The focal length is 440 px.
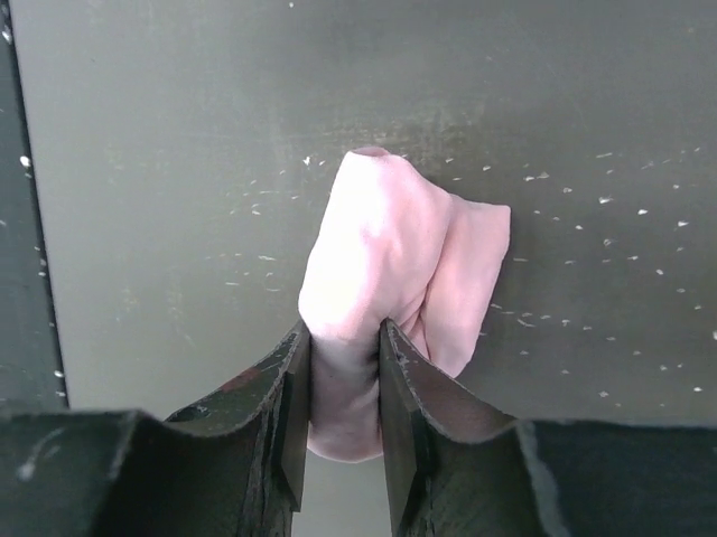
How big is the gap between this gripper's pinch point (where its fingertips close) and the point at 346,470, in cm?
6.9

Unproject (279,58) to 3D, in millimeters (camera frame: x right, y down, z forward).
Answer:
(-29, -79, 160)

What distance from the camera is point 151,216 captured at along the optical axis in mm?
186

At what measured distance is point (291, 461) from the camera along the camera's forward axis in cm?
8.6

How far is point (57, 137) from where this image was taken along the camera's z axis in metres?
0.192

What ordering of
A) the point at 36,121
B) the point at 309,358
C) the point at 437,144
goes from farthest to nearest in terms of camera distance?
the point at 36,121, the point at 437,144, the point at 309,358

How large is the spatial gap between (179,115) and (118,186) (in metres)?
0.043

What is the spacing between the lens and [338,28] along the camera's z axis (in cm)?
15.3

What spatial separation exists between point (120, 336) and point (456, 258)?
0.518 feet

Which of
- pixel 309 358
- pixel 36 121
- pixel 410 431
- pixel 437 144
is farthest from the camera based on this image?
pixel 36 121

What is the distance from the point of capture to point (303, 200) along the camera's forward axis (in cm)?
16.7

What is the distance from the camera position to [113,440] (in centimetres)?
3.2

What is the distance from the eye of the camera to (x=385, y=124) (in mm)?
154

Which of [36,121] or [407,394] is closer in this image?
[407,394]

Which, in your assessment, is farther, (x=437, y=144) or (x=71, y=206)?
(x=71, y=206)

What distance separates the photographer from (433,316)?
0.449ft

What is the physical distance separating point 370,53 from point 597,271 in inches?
4.20

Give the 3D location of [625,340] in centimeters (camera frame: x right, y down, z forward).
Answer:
(8.9, 2.3, 14.5)

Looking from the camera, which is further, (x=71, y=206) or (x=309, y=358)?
(x=71, y=206)

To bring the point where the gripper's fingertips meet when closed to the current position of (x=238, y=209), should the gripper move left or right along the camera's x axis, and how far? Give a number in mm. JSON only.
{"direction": "left", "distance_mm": 44}

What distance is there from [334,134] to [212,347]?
0.103 meters

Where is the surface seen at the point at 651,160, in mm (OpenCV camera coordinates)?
(91, -35, 135)

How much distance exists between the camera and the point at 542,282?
149 mm

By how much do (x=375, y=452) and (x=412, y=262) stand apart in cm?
6.1

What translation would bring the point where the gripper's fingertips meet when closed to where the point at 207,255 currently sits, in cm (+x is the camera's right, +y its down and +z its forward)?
(-5.9, -2.7, 3.3)

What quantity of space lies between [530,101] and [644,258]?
6.3cm

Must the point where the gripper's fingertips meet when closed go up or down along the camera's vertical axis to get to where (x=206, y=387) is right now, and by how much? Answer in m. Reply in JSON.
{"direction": "down", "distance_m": 0.031}
